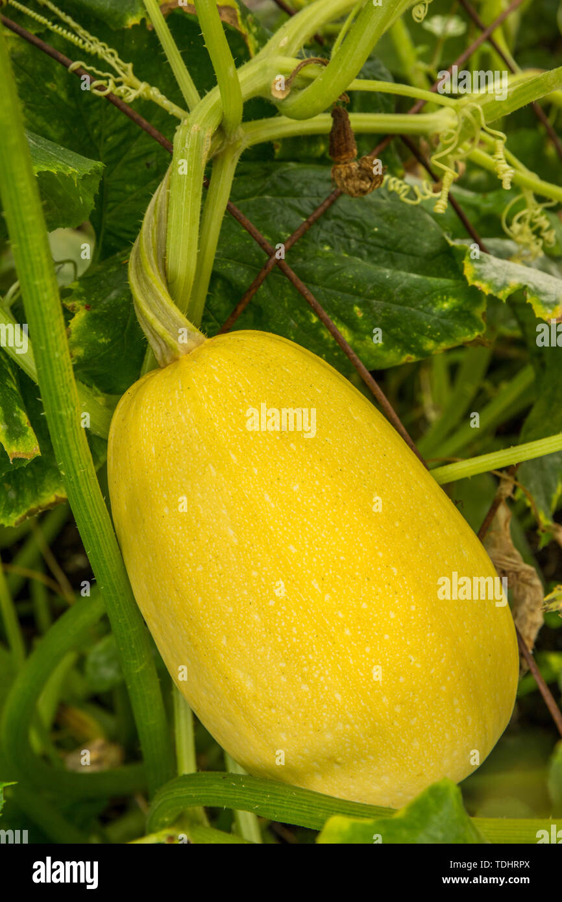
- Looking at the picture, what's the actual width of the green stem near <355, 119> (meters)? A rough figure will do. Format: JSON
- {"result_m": 0.01}
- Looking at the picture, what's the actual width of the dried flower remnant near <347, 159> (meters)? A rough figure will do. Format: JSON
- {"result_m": 0.02}
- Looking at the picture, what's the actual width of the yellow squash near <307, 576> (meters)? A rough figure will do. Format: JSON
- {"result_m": 0.13}
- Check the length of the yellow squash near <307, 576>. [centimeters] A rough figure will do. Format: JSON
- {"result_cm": 21}
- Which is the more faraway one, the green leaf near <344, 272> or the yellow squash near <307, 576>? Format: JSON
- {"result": "green leaf"}
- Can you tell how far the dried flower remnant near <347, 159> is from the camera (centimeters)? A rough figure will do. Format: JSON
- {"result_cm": 55}
